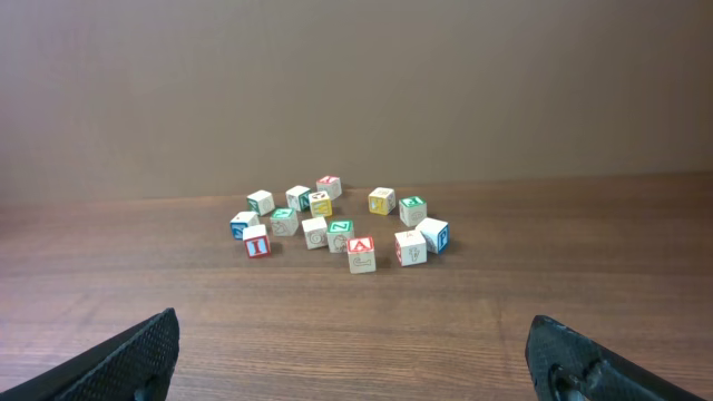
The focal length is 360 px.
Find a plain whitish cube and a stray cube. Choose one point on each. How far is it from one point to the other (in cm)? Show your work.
Plain whitish cube: at (412, 252), depth ≈ 41.6 cm
Stray cube: at (313, 224), depth ≈ 48.1 cm
Gap across the image ≈ 12.4 cm
Depth gap = 48.1 − 41.6 = 6.5 cm
Straight-line distance = √(gap across the image² + depth gap²) = √(12.4² + 6.5²) = 14.0 cm
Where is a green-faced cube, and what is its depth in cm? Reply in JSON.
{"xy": [412, 205], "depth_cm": 49.6}
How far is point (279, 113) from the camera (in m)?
0.60
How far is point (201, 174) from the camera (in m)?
0.68
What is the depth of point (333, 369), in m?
0.31
